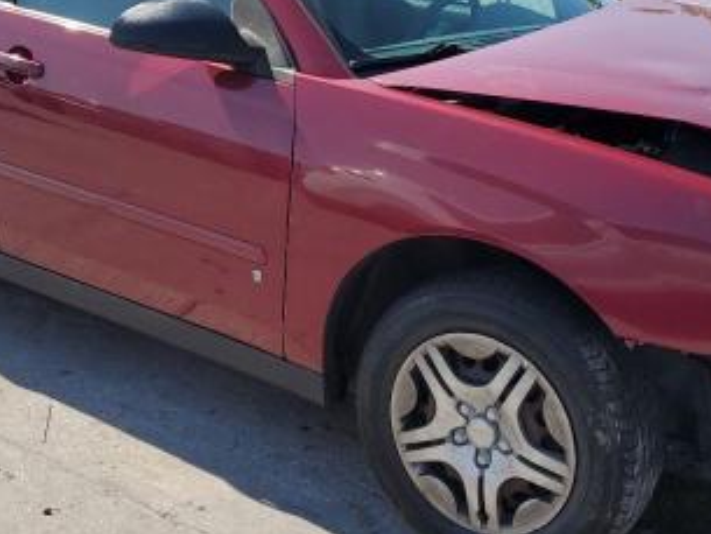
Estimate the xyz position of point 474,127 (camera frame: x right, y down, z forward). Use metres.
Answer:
(0.28, -0.33, 2.71)

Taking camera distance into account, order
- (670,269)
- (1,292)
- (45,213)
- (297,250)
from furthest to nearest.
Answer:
(1,292) > (45,213) > (297,250) > (670,269)

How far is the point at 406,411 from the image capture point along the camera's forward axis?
2.95 meters

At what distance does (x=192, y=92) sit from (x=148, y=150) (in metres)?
0.22

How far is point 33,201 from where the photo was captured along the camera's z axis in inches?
142

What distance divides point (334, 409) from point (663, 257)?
5.14 ft

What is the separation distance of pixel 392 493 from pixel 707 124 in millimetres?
1237

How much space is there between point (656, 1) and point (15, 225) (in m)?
2.20

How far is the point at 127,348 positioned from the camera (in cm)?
414

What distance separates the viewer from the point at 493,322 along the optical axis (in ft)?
8.83

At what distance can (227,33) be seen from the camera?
2929 millimetres

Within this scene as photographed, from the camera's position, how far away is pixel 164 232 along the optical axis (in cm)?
327

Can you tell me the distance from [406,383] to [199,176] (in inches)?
31.6

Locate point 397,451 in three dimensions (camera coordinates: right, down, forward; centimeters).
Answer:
(11, 47, 298)

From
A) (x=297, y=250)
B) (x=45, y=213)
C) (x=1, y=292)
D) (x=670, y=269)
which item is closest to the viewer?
(x=670, y=269)

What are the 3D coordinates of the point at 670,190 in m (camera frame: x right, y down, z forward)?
(0.68, -0.17, 2.49)

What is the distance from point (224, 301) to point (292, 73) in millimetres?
675

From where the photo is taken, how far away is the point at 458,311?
2.75m

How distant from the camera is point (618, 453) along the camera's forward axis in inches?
103

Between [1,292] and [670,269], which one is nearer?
[670,269]

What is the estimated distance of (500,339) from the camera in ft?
8.87

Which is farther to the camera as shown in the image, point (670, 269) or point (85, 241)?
point (85, 241)
